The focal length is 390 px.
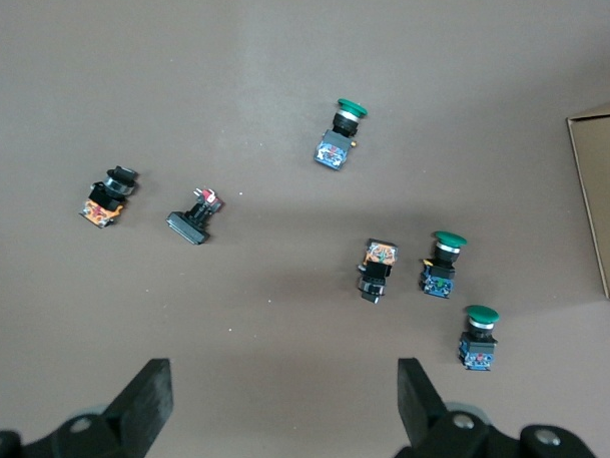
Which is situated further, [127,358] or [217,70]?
[127,358]

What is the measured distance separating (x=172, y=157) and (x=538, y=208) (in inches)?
18.27

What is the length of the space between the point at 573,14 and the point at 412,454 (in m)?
0.55

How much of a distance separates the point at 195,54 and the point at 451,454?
485 mm

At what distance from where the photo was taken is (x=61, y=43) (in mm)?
466

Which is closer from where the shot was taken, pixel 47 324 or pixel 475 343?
pixel 475 343

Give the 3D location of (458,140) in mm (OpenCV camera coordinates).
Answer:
(188, -108, 472)

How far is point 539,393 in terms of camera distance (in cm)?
52.6

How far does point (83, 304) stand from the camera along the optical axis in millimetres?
523

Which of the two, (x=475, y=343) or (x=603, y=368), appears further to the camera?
(x=603, y=368)

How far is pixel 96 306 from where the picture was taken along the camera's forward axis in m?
0.52

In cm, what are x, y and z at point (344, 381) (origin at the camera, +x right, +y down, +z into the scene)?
(5.4, 21.0, 53.1)

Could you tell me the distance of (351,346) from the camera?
52.2 cm

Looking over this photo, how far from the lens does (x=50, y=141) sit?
48.6 centimetres

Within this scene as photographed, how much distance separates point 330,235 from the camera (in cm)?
49.6

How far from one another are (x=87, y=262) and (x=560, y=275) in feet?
2.04

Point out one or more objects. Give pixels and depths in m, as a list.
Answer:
- green-capped button [479, 340]: 0.488 m

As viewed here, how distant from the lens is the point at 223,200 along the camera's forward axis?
49.3 centimetres
